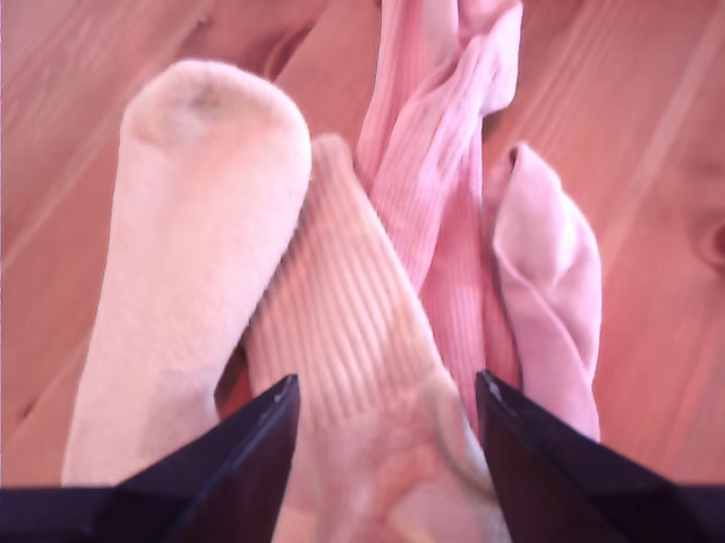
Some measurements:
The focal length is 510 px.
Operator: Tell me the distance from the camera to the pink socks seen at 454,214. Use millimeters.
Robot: 165
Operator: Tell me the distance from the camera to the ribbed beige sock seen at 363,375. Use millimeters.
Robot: 137
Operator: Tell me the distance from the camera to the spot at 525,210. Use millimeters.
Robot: 159
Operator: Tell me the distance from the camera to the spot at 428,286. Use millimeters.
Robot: 158
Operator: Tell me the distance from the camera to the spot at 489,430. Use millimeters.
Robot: 118
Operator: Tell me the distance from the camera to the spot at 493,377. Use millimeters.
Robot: 128
